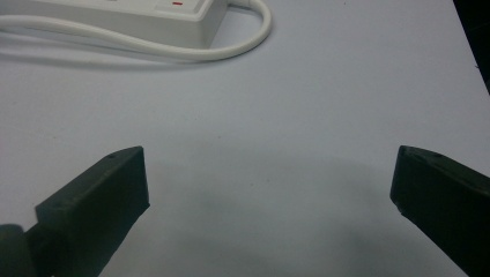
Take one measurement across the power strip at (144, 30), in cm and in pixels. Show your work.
Physical span ≈ 14.3 cm
Opposite edges: (49, 30), (269, 30)
Apparent span = 269 − 49 = 220 px
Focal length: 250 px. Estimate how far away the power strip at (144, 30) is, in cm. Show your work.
Depth = focal length × physical span ÷ apparent span = 250 × 14.3 ÷ 220 = 16.2 cm
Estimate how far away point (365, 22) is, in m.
0.20
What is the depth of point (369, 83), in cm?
16.0
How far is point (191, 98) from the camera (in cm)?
15.1
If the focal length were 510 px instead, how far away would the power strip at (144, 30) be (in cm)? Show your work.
Depth = focal length × physical span ÷ apparent span = 510 × 14.3 ÷ 220 = 33.1 cm
